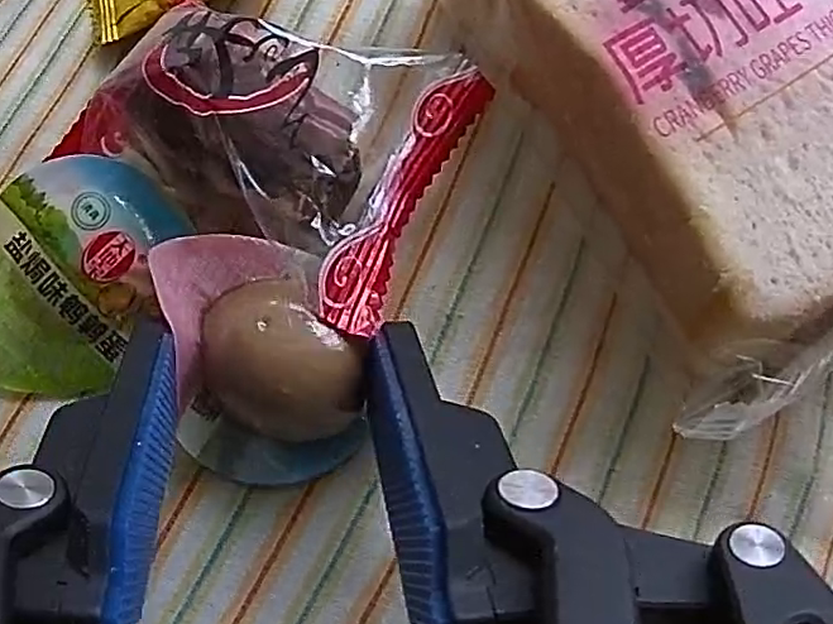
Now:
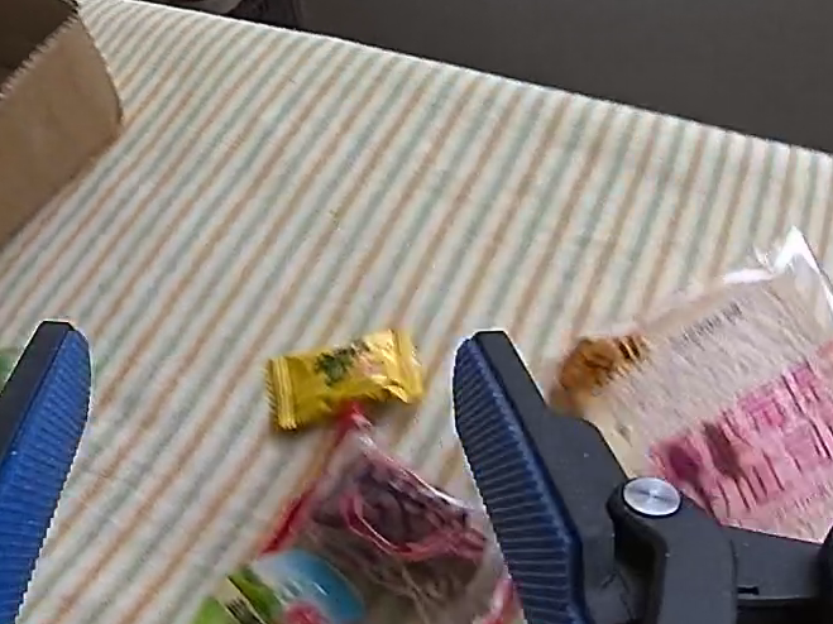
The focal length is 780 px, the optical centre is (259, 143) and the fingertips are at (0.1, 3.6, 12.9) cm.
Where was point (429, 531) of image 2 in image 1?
[261, 84]
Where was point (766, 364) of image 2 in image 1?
out of view
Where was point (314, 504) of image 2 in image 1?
[108, 85]
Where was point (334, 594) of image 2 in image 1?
[148, 214]
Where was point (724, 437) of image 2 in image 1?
out of view
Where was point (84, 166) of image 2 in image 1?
out of view
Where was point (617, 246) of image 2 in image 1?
out of view
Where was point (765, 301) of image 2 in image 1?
out of view
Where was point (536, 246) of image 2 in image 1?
out of view
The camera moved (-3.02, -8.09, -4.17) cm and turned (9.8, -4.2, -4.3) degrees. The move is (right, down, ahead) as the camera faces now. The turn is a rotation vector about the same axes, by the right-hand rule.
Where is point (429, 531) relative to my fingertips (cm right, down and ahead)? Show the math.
Match in image 1: (261, 84)
Lens distortion: too large to triangulate
Estimated depth ~ 16.7 cm
Right of the camera ~ 4.1 cm
Down from the camera ~ 9.3 cm
Offset = (right, down, depth) - fingertips = (4.1, 9.3, 16.7) - (0.1, 3.6, 12.9) = (4.0, 5.7, 3.8) cm
Between the fingers? no
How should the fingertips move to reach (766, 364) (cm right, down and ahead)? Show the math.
Match in image 1: out of view, so can't triangulate
Estimated depth ~ 16.2 cm
Right of the camera ~ 12.9 cm
Down from the camera ~ 5.6 cm
Offset = (right, down, depth) - fingertips = (12.9, 5.6, 16.2) - (0.1, 3.6, 12.9) = (12.8, 2.0, 3.3) cm
Between the fingers? no
